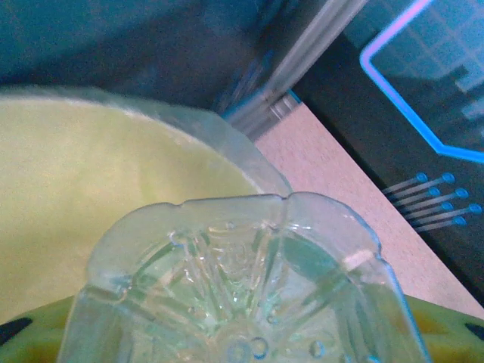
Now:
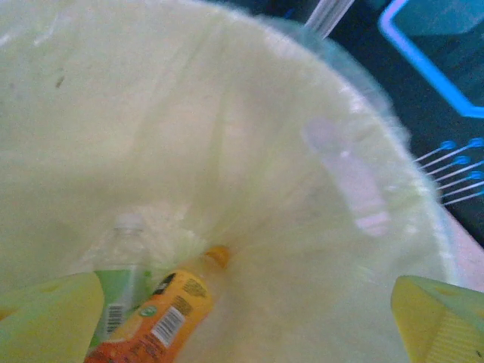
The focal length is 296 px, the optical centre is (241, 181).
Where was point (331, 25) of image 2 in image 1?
[314, 57]
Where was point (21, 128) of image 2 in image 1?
out of view
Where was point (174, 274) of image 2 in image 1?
hidden
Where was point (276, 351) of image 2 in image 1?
out of view
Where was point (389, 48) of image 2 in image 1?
[369, 84]
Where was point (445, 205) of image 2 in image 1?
[418, 229]
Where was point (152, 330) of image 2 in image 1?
out of view
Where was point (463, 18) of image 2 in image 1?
[436, 66]
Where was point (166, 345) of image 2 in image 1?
out of view
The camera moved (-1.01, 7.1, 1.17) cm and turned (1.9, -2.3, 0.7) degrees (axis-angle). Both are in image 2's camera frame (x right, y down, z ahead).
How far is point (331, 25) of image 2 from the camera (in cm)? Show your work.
In image 1: (314, 57)
Lens distortion: small
Corrected for the turn = (314, 57) rotated by (-1.9, 2.3, -0.7) degrees = (324, 66)
Shift in y = 66 − 25 = 41 px
Pixels from centre = 66 − 181 = -115 px
Depth = (focal length × move down − pixels from centre × move ahead) ÷ shift = (296 × 7.1 − (-115) × 1.17) ÷ 41 = (2101.6 − (-134.55)) ÷ 41 = 2236.15 ÷ 41 = 54.5 cm
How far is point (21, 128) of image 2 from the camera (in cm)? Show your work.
In image 1: out of view, so can't triangulate
Estimated depth ≈ 16.9 cm
